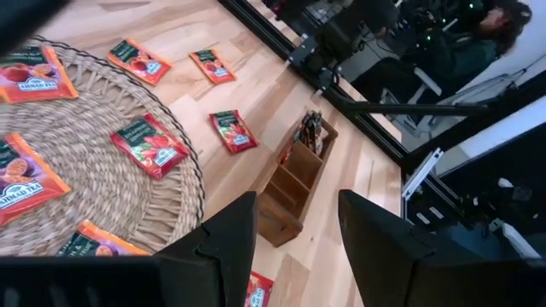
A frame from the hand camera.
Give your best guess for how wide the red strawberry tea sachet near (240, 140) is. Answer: 7.7 centimeters
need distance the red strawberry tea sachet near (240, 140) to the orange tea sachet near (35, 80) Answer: 25.9 centimeters
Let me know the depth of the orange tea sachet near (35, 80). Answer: 29.8 centimeters
